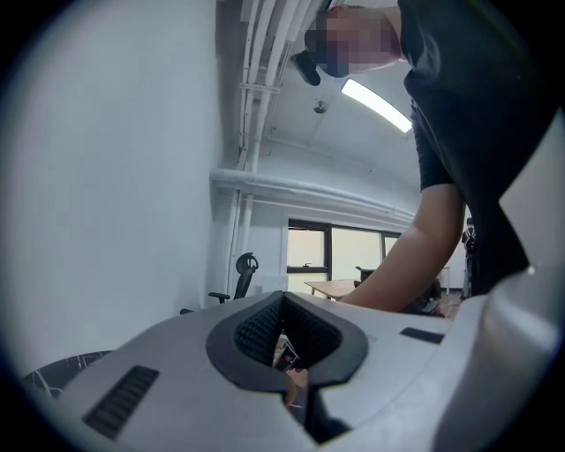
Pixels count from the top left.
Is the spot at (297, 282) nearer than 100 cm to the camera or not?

no

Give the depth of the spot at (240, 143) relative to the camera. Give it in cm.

About 180.4 cm from the camera.

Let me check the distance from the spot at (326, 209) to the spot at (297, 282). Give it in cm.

I'd say 145.0 cm.

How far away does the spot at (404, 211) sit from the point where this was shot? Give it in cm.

Depth: 226.0 cm.

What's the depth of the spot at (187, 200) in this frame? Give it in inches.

Its depth is about 40.7 in.

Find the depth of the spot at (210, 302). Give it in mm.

Estimated at 1653 mm.

